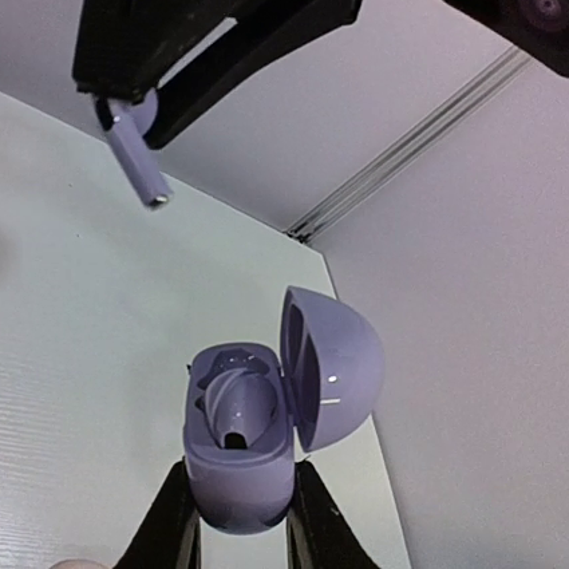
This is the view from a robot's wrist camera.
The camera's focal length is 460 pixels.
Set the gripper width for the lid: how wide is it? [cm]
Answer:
2.0
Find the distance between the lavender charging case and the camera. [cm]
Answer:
8.1
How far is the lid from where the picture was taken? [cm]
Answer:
8.5
